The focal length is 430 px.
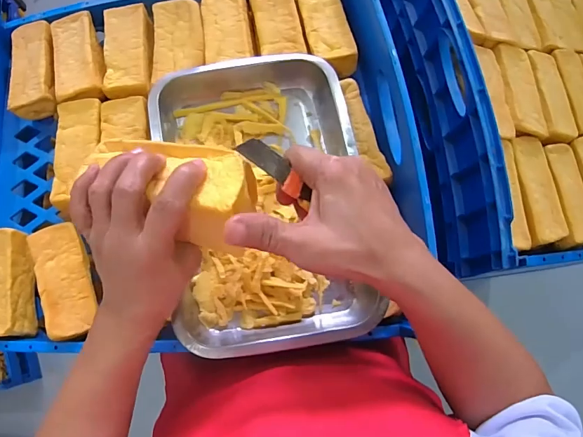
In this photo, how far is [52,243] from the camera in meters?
0.452

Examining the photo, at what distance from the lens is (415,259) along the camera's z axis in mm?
297

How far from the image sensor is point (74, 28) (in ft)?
1.619

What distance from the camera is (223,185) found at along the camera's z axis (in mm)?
291

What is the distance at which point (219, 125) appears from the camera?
46.9 centimetres

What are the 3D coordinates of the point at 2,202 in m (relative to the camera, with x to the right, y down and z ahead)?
(-0.398, -0.027, 0.503)

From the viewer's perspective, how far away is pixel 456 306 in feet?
0.992

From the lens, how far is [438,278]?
30.2 cm

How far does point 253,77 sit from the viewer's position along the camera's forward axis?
1.687 feet

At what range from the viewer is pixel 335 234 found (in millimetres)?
285

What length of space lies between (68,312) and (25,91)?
0.987 ft

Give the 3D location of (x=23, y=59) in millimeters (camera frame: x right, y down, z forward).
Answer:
(-355, -230, 481)

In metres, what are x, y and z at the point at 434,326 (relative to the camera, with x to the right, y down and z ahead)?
(0.111, 0.078, 0.305)
